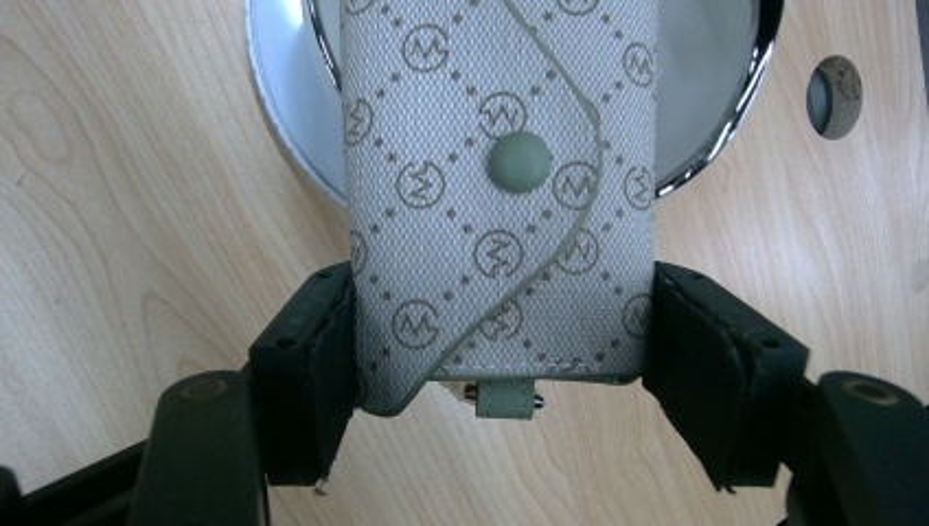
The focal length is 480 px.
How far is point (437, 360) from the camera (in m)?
0.08
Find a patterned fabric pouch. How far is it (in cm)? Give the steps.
Pixel: (498, 187)
Opposite edges: (349, 209), (651, 209)
Size in pixels = 651 - 349 = 302 px
Physical size: about 5.2 cm
Depth = focal length * physical size / size in pixels = 480 * 5.2 / 302 = 8.3 cm
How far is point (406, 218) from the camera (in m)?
0.08
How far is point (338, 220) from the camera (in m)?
0.20
